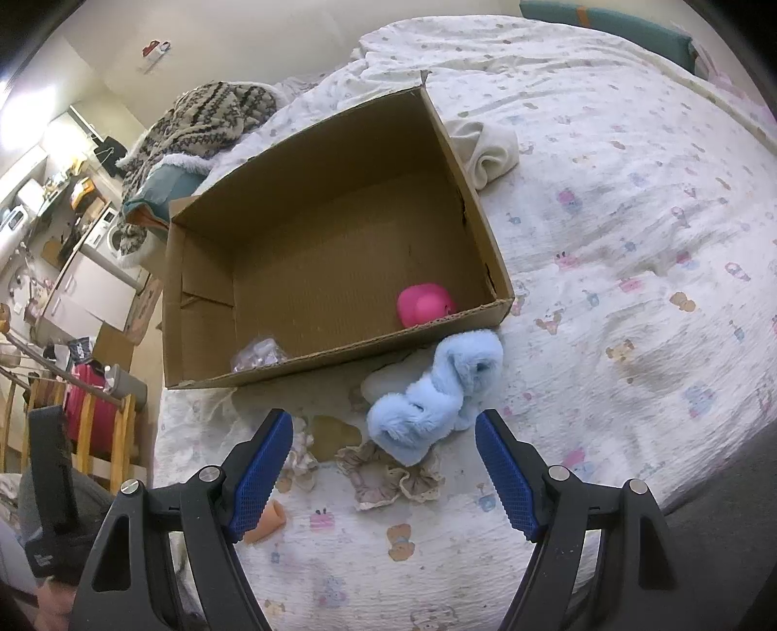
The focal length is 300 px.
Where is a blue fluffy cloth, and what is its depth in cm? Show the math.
Location: (406, 423)
Opposite edges: (384, 449), (501, 343)
Apparent size = √((501 − 384)² + (449 − 343)²) = 158 px
Physical size ≈ 8.1 cm
Distance = focal length × physical size ÷ apparent size = 300 × 8.1 ÷ 158 = 15.4 cm
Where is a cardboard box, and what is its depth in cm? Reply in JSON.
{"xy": [303, 248], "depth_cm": 30.3}
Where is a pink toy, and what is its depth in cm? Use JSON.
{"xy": [425, 303], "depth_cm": 21.7}
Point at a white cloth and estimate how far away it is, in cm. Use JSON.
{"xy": [486, 147], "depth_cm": 24.9}
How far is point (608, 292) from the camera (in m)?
0.188
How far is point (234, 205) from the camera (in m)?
0.259
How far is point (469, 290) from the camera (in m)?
0.239
